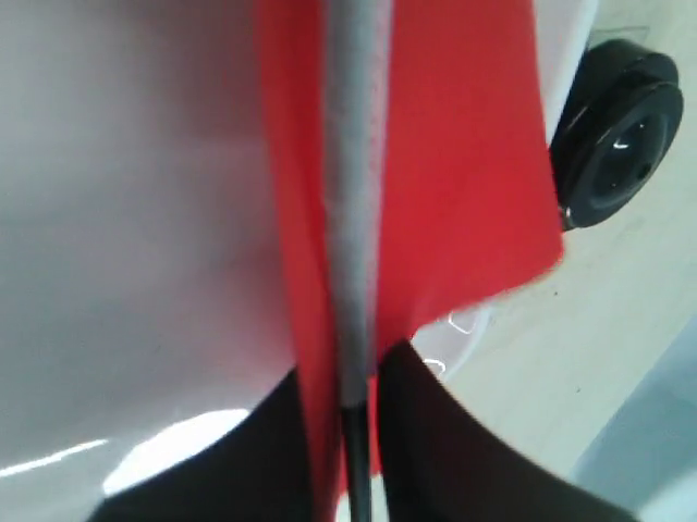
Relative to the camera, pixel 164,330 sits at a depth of 129 mm.
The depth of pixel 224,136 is 109 mm.
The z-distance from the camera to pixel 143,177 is 104 mm.
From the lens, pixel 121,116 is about 95 mm away.
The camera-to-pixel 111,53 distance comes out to 88 mm.
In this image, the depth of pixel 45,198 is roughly 95 mm.
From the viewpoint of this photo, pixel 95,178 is 99 mm away.
